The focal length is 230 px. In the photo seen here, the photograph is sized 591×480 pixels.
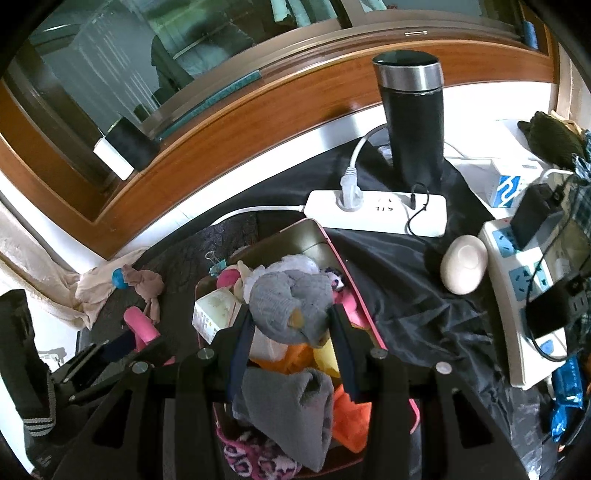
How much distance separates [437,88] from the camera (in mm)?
131

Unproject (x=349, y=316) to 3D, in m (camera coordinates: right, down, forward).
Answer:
(0.054, 0.060, 0.198)

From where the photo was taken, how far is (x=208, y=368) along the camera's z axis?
0.225 feet

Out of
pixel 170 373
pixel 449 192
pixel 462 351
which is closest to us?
pixel 170 373

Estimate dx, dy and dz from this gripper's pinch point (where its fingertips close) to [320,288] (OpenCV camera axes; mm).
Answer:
(15, -17, -9)

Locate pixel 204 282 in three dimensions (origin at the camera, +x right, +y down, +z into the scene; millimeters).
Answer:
(-111, 40, 277)

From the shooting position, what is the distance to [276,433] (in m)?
0.13

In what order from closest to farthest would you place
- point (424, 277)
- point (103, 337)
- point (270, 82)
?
point (424, 277), point (270, 82), point (103, 337)

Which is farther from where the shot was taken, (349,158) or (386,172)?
(349,158)

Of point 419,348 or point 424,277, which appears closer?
point 419,348

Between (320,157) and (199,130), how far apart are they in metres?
0.22

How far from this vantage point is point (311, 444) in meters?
0.12

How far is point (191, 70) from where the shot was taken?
869mm

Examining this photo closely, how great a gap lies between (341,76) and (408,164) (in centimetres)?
20.1

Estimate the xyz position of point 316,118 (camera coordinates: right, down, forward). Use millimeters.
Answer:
(44, -234, 346)

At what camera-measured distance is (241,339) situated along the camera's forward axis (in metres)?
0.09

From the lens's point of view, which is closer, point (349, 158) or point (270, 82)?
point (270, 82)

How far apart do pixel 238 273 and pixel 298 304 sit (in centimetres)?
15.9

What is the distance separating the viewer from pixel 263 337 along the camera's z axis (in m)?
0.17

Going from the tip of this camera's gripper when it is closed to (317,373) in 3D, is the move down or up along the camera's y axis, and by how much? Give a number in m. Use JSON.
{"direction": "down", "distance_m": 0.059}

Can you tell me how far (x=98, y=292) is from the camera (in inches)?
19.20

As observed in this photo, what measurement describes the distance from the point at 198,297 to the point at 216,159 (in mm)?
251

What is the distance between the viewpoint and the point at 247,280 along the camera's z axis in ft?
0.72

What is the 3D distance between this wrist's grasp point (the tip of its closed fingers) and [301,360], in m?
0.09

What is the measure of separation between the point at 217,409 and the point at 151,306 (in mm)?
275

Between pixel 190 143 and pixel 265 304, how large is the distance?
0.35 metres

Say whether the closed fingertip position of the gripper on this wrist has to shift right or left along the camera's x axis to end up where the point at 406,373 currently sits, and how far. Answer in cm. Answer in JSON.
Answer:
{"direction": "right", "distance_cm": 3.8}
